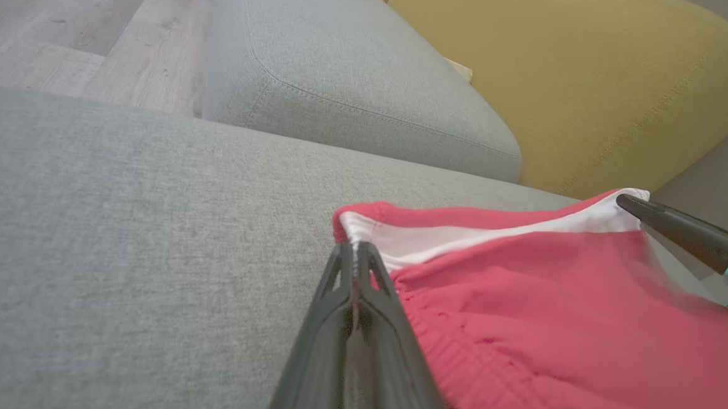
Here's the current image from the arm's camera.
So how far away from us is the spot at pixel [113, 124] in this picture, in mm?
approx. 151 mm
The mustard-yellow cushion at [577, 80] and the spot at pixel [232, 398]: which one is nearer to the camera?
the spot at pixel [232, 398]
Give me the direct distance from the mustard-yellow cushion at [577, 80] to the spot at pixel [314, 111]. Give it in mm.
approx. 542 mm
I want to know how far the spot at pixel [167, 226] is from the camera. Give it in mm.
approx. 117 mm
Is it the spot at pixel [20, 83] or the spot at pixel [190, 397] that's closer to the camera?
the spot at pixel [190, 397]
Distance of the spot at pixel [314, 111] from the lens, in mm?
approx. 384 mm
